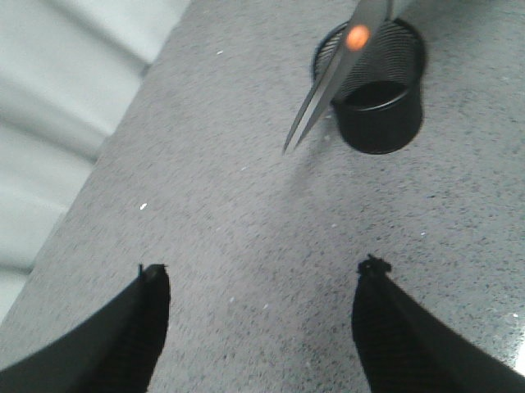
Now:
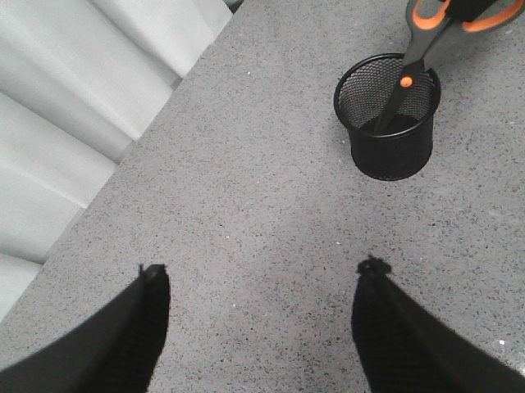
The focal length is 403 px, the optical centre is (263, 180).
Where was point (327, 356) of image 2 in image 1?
[334, 344]
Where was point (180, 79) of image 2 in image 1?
[148, 67]
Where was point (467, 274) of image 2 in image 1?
[473, 246]
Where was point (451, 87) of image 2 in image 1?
[437, 45]
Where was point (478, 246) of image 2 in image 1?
[482, 216]
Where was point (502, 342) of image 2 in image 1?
[515, 315]
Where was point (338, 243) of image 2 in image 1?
[334, 225]
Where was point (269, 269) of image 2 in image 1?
[264, 259]
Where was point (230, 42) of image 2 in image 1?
[195, 21]
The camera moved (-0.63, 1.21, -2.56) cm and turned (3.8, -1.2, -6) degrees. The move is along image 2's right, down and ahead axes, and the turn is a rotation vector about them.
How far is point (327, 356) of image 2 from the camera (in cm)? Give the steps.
Match in image 1: (334, 344)
Lens distortion: small
Without the rotation = (334, 344) rotated by (-3.8, 1.2, 6) degrees = (325, 384)
Shift in y = 384 - 356 = 28 px
Pixels from centre = 384 - 180 = 204 px
Depth = (focal length × move down - pixels from centre × move ahead) / shift = (403 × 1.21 - 204 × (-2.56)) / 28 = (487.63 - (-522.24)) / 28 = 1009.87 / 28 = 36.1 cm
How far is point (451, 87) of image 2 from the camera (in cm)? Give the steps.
Match in image 1: (437, 45)
Lens distortion: small
Without the rotation = (437, 45) rotated by (-3.8, 1.2, 6) degrees = (456, 92)
Shift in x = 456 - 451 = 5 px, too small to triangulate
Depth by eye ≈ 44.6 cm
